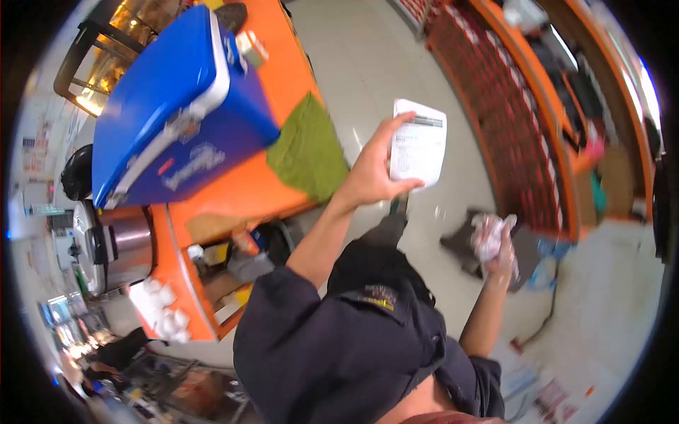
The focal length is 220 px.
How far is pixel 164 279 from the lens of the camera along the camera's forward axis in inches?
26.31

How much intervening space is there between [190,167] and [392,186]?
0.456 m

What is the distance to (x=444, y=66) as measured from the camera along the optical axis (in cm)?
124.7

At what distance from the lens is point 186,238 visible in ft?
2.085

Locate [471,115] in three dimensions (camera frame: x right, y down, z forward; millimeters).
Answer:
(869, -638, 1171)

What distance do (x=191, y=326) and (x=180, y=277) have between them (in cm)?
22.7

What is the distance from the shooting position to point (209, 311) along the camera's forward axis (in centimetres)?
69.3

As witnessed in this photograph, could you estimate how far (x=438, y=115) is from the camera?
10.38 inches

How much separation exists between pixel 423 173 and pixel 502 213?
1234 mm

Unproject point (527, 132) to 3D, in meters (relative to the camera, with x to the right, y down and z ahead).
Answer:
(0.923, -0.388, 0.729)

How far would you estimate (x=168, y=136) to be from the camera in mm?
269

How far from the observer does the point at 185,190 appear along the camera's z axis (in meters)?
0.535

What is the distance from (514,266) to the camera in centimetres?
33.3

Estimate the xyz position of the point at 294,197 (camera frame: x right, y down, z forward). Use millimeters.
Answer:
(-131, -34, 591)

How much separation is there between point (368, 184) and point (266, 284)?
0.764 ft

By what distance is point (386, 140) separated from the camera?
0.891 ft
